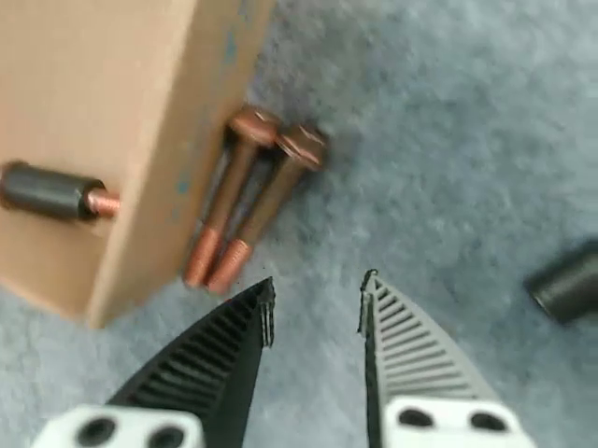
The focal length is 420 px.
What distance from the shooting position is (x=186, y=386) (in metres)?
0.086

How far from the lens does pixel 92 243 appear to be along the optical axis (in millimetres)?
175

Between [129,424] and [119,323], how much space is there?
0.425 ft

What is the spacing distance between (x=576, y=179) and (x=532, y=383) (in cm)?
7.4

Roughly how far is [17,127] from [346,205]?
14.4cm

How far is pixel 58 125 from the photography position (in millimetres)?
176

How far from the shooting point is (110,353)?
0.194m

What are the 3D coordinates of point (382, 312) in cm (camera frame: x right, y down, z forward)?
(2.1, 2.2, 10.7)

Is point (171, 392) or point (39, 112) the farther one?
point (39, 112)

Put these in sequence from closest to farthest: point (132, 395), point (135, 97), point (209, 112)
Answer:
1. point (132, 395)
2. point (209, 112)
3. point (135, 97)

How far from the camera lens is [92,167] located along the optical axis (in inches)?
6.89

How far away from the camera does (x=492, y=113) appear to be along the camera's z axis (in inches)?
5.51

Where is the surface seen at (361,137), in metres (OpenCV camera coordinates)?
(0.022, -0.031, 0.151)

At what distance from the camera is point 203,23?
0.368 feet

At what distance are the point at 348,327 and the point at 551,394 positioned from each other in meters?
0.076

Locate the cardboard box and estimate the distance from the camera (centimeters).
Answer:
(104,112), 17.0 centimeters

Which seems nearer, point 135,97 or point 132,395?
point 132,395

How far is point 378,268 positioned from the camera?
0.158 m
